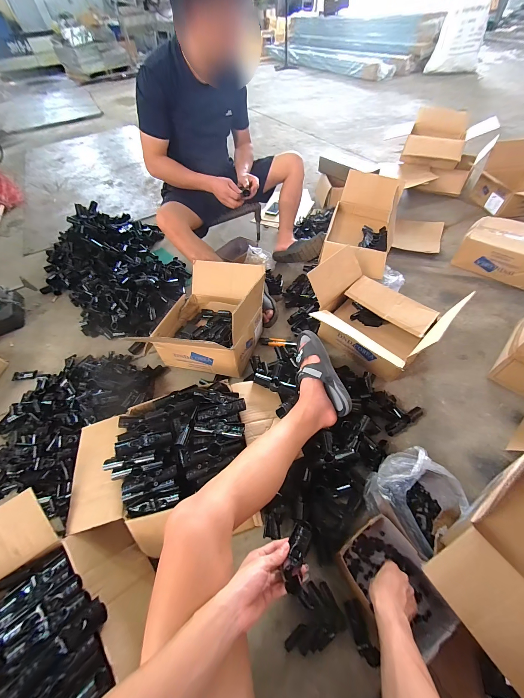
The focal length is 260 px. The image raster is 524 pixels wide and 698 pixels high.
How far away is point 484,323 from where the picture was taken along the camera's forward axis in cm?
107.5

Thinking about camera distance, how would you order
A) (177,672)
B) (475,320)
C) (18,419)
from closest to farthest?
1. (177,672)
2. (18,419)
3. (475,320)

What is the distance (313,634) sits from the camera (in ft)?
1.79

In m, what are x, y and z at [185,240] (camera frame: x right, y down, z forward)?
(-0.305, -0.434, 1.042)

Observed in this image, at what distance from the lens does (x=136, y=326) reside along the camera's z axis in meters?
1.10

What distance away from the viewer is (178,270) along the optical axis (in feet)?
4.29

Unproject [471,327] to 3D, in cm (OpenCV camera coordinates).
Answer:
(84.6, -8.8, 105.1)

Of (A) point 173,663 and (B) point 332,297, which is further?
(B) point 332,297

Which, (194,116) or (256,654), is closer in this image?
(256,654)

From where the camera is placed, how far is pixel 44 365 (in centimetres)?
104.8

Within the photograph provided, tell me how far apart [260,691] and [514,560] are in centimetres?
59.1

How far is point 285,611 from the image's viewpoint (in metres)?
0.58

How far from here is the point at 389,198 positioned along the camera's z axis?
1229 millimetres

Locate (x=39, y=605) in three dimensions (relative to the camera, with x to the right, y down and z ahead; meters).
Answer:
(-0.433, 0.498, 0.505)

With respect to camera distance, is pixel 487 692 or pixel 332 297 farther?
pixel 332 297

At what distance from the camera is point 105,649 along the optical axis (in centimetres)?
47.5

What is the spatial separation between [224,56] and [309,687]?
1.85 meters

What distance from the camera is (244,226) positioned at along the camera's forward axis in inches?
63.96

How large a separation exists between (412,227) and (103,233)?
5.620 feet

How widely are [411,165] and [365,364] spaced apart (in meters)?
1.61

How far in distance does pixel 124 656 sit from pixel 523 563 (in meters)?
0.82

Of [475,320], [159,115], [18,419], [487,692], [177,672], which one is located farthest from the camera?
[475,320]

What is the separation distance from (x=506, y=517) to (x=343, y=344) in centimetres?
59.3
